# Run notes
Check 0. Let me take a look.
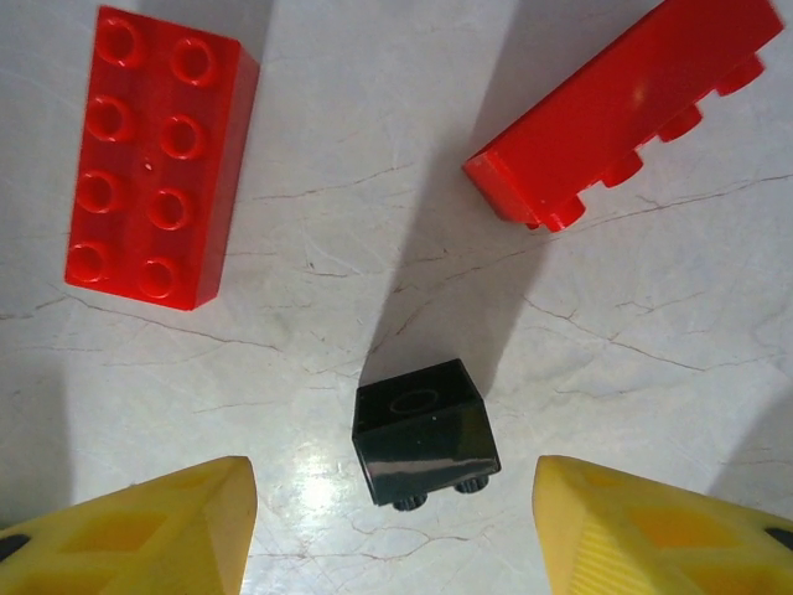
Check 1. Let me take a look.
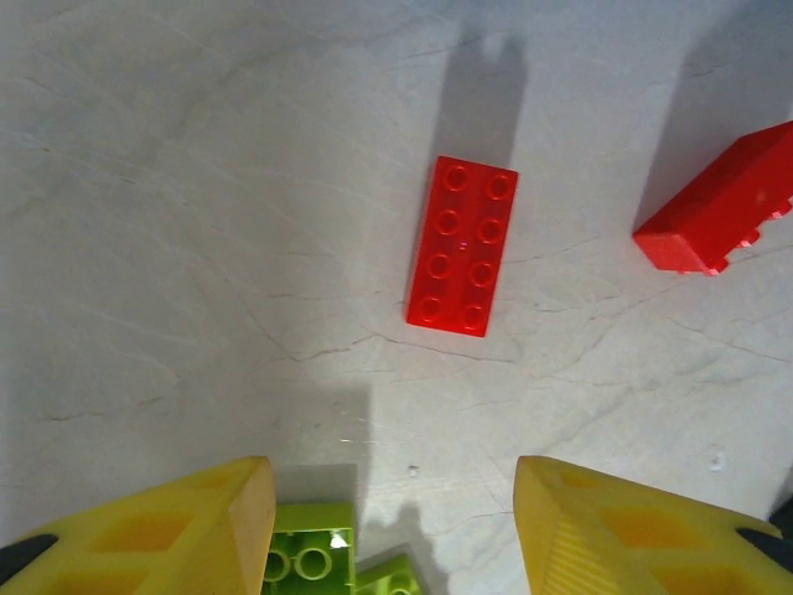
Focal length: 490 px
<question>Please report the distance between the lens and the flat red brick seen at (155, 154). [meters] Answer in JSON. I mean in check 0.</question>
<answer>{"estimate_m": 0.108}</answer>
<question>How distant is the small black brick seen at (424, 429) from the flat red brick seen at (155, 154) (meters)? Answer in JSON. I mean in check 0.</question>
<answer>{"estimate_m": 0.086}</answer>
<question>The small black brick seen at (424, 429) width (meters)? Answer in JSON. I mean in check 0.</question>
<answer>{"estimate_m": 0.031}</answer>
